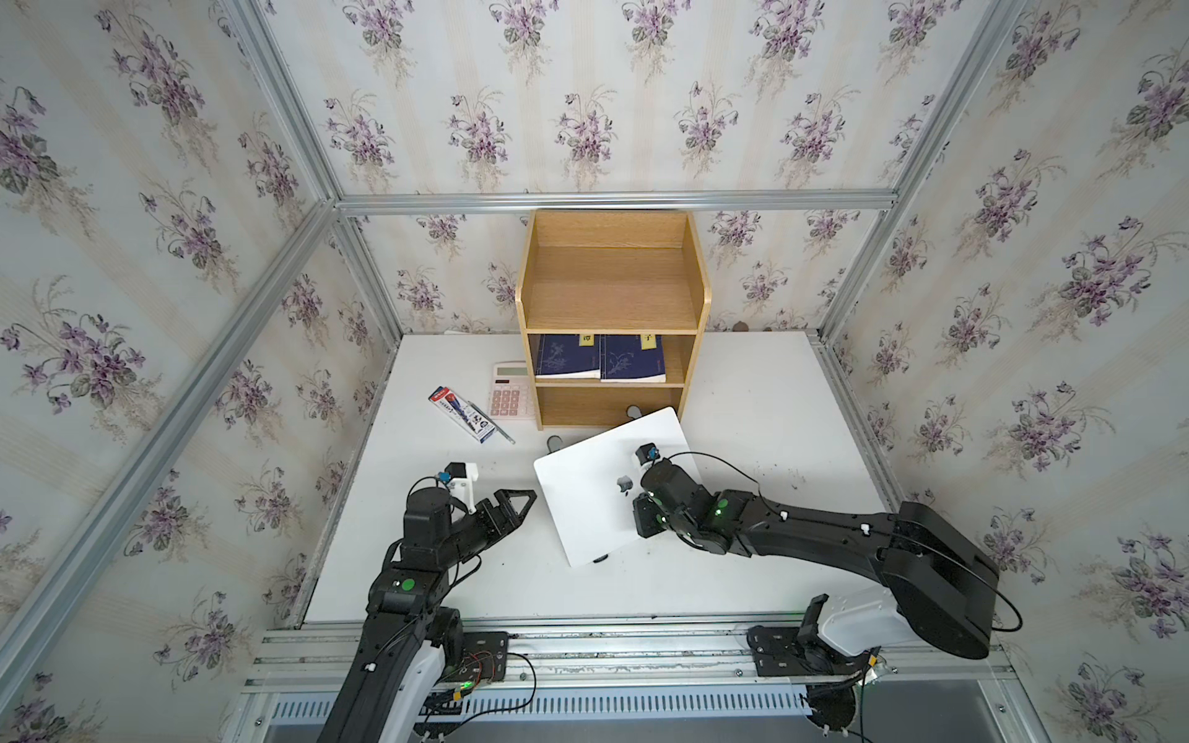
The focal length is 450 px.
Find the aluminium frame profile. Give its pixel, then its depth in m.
(335, 207), 0.941 m
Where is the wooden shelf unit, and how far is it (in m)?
(614, 304), 0.835 m
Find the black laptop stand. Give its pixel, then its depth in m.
(554, 443), 0.870 m
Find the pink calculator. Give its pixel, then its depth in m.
(511, 398), 1.067 m
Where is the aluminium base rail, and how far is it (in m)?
(561, 673), 0.733 m
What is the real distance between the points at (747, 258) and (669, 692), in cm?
92.2
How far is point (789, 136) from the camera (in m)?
0.902
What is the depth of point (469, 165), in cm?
93.2
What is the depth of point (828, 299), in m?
1.205
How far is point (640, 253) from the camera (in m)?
0.937
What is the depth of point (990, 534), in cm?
78.7
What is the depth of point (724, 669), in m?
0.739
